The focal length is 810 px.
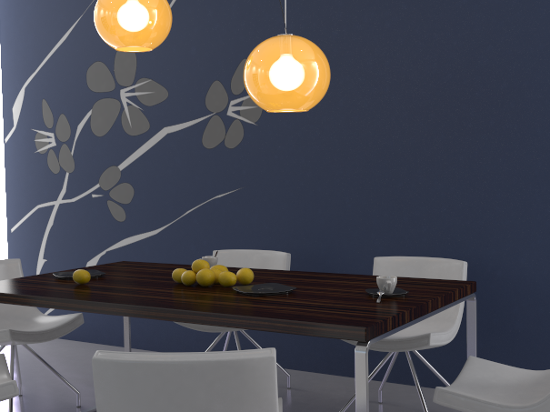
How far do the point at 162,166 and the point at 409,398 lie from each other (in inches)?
92.4

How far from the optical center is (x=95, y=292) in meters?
3.42

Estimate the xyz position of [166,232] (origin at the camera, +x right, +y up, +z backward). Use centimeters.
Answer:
(-76, -18, -565)

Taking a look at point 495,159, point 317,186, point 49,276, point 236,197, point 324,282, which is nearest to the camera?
point 324,282

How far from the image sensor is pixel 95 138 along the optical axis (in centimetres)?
596

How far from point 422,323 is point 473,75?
140 cm

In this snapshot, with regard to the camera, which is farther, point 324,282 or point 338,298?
point 324,282

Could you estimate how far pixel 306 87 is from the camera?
3177 millimetres

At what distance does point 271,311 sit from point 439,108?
2.14m

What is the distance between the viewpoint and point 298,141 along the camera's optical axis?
16.6ft

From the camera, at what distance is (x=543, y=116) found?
14.0ft

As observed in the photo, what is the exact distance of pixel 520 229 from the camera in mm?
4360

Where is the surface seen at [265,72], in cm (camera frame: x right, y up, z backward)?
(-4, 52, -316)

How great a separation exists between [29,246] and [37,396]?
197 cm

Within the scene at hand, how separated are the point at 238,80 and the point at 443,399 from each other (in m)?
3.00

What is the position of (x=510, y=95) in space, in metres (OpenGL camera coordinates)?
(1.27, 0.60, -4.35)

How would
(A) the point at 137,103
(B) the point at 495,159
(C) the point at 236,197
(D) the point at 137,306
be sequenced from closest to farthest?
(D) the point at 137,306 → (B) the point at 495,159 → (C) the point at 236,197 → (A) the point at 137,103

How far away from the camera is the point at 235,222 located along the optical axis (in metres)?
5.34

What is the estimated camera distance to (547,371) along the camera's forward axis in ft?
10.1

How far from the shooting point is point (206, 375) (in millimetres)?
2117

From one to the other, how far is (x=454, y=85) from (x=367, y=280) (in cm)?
147

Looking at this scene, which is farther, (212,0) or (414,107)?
(212,0)

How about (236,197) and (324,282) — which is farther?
(236,197)
